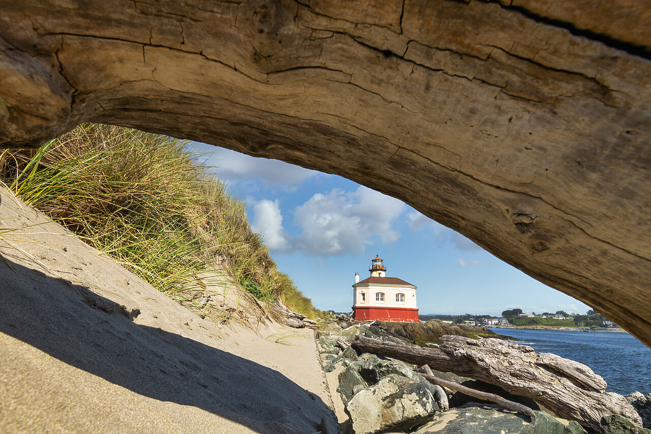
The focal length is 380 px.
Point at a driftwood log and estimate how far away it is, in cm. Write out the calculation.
Position in the image: (516, 375)
Endpoints: (355, 338), (640, 417)
Span in pixels = √((640 − 355)² + (417 − 338)²) = 296 px
True span ≈ 319.8 cm
Distance from the camera = focal length × true span / span in pixels = 380 × 319.8 / 296 = 410.6 cm
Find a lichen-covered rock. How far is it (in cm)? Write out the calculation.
Position in the image: (383, 368)
Endpoints: (353, 364), (424, 379)
Span in pixels = √((424 − 353)² + (379 − 364)²) = 73 px
True span ≈ 82.8 cm
Distance from the camera = focal length × true span / span in pixels = 380 × 82.8 / 73 = 431.0 cm
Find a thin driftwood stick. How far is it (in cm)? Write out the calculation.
Position in the image: (478, 394)
Endpoints: (420, 374), (535, 414)
Span in pixels = √((535 − 420)² + (414 − 374)²) = 122 px
True span ≈ 129.2 cm
Distance from the camera = focal length × true span / span in pixels = 380 × 129.2 / 122 = 402.4 cm
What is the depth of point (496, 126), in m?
1.420
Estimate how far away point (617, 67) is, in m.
1.291
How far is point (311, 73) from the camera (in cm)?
147.5
